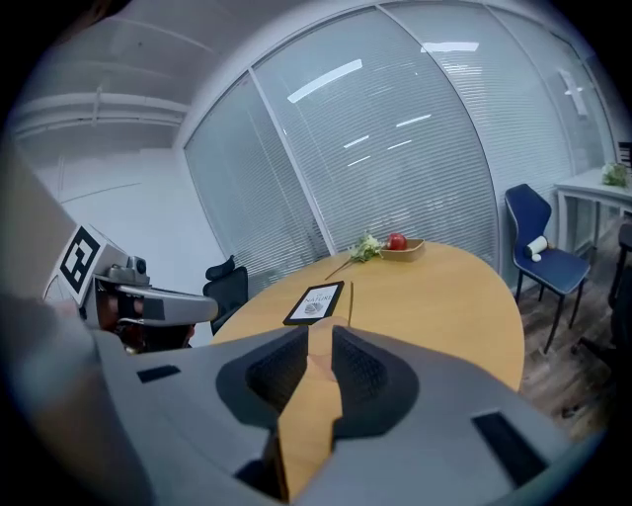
Query: Can you estimate how far the surface at (x=189, y=218) is from the surface at (x=409, y=158) (mm)? No need to be exact. Answer in a sentence.
Result: The actual distance between the surface at (x=409, y=158) and the surface at (x=189, y=218) is close to 1824 millimeters.
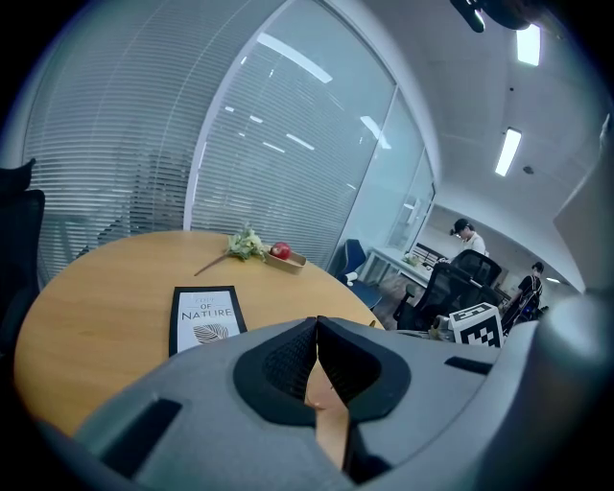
Query: Can you estimate how far the surface at (x=335, y=122) is from the surface at (x=397, y=126) (mm)? No need to be exact. Answer in a sentence.
Result: The actual distance between the surface at (x=397, y=126) and the surface at (x=335, y=122) is close to 838 millimeters.
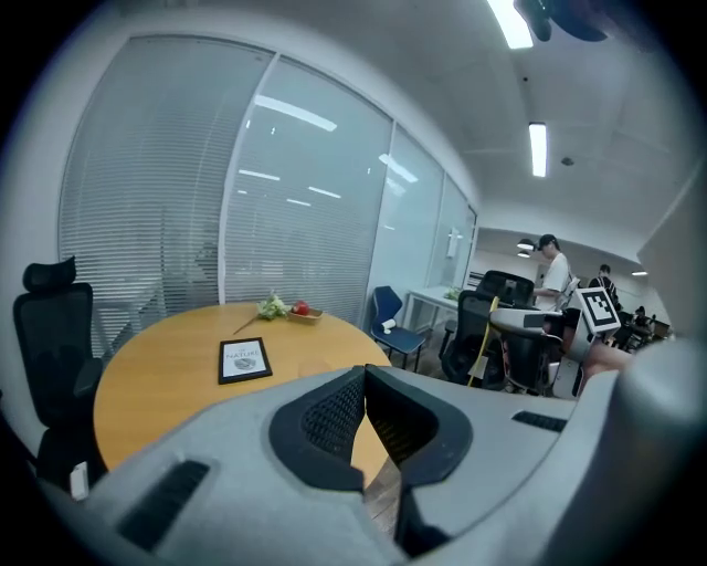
Query: Can you estimate how far the surface at (x=477, y=203) is from the surface at (x=394, y=292) (mm)? No need to be exact. Answer in a sentence.
Result: The actual distance between the surface at (x=394, y=292) and the surface at (x=477, y=203) is close to 3095 millimeters.
